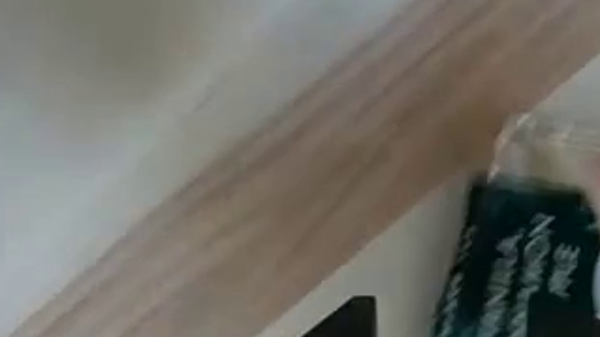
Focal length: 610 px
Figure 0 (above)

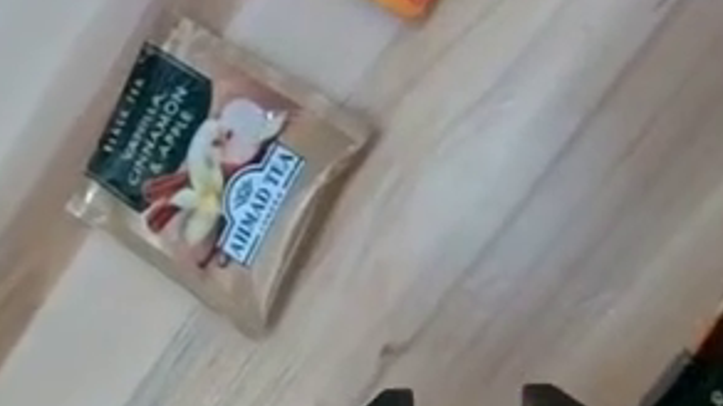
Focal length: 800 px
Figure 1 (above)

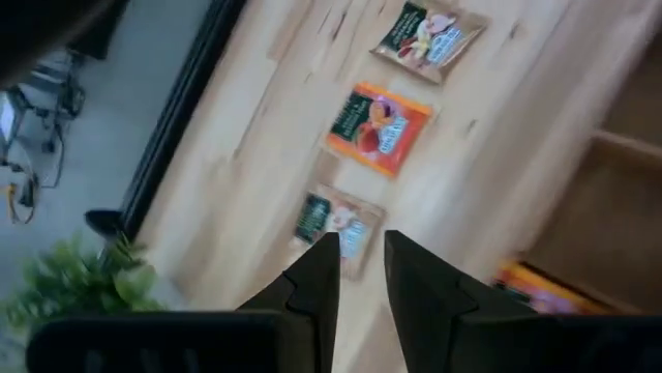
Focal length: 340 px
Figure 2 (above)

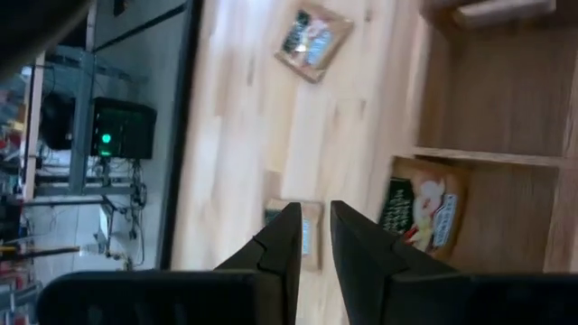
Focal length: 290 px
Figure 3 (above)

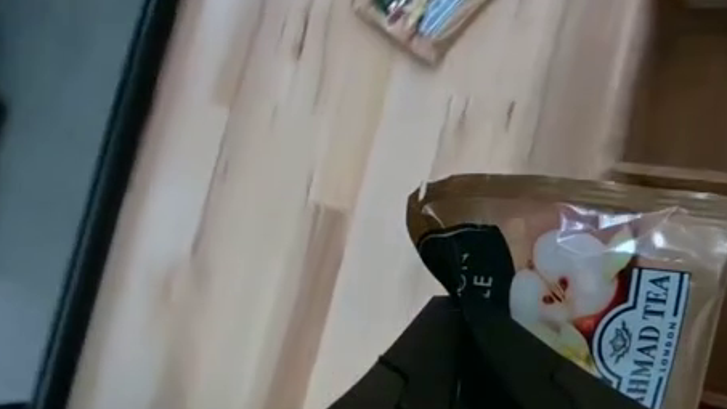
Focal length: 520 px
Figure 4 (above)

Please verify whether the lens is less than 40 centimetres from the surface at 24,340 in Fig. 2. Yes.
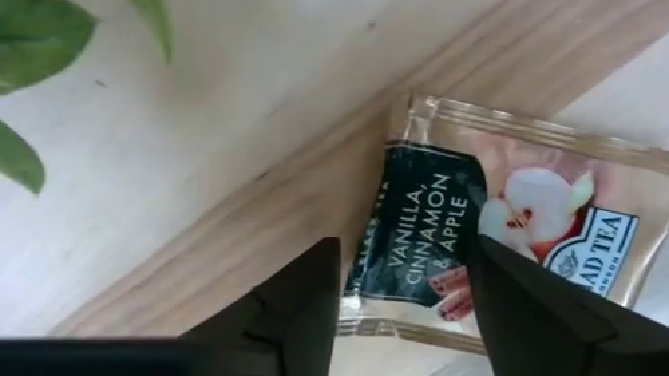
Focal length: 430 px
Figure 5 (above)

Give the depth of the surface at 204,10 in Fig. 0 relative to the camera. Roughly 11.7 centimetres.
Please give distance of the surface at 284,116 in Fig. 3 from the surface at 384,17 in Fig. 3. Roughly 13.2 centimetres.
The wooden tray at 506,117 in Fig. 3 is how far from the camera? Roughly 17.1 centimetres.
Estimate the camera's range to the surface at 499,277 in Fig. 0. Roughly 11.3 centimetres.
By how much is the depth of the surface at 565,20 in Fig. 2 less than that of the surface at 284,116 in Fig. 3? 8.2 centimetres.
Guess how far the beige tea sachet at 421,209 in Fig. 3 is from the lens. Roughly 16.0 centimetres.
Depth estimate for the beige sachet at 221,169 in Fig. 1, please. Roughly 22.3 centimetres.
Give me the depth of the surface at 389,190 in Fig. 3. Roughly 15.5 centimetres.
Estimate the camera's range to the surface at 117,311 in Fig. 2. Roughly 29.2 centimetres.
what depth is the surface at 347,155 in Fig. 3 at Roughly 25.6 centimetres.
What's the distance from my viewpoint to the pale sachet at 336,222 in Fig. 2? Roughly 29.5 centimetres.
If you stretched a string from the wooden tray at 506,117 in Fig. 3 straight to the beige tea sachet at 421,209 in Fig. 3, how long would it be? Roughly 7.7 centimetres.
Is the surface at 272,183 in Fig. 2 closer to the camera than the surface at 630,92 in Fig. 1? No.
